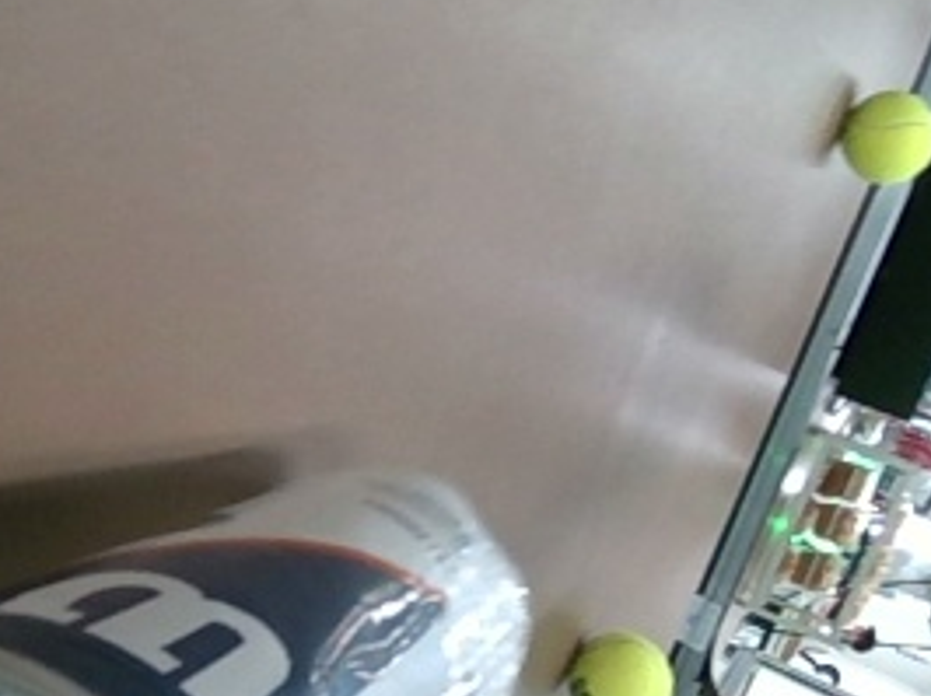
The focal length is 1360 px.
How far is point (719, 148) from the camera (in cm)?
64.5
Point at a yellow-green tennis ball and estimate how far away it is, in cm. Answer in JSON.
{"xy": [890, 134], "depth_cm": 97.7}
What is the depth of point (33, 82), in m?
0.19
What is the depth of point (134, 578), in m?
0.18
